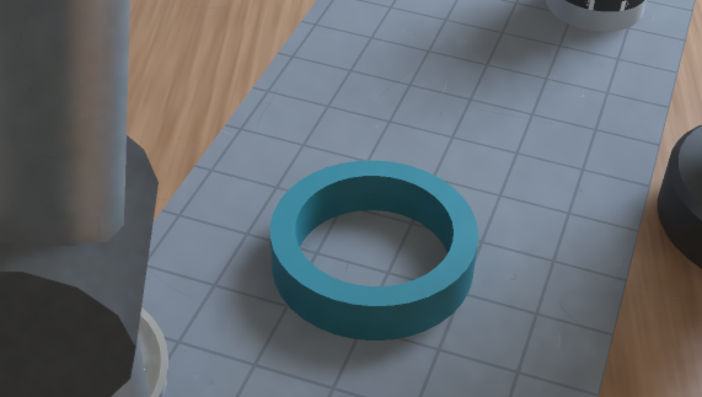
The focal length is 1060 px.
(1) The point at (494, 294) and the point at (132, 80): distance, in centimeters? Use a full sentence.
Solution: The distance separating the point at (494, 294) and the point at (132, 80) is roughly 25.9 cm.
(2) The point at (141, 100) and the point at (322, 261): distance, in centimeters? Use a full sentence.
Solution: The distance separating the point at (141, 100) and the point at (322, 261) is roughly 16.5 cm.
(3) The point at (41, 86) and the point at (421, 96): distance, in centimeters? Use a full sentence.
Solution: The distance separating the point at (41, 86) and the point at (421, 96) is roughly 43.0 cm.
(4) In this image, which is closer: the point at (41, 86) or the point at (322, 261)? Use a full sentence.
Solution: The point at (41, 86) and the point at (322, 261) differ in depth, and the closer of them is the point at (41, 86).
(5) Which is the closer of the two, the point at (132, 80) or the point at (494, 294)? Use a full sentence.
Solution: Comparing the point at (132, 80) and the point at (494, 294), the smaller distance from the camera belongs to the point at (494, 294).
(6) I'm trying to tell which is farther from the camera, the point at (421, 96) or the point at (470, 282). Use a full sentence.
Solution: Between the point at (421, 96) and the point at (470, 282), the object deeper in the scene is the point at (421, 96).
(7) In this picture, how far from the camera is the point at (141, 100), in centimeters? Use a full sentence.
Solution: The point at (141, 100) has a depth from the camera of 61.8 cm.
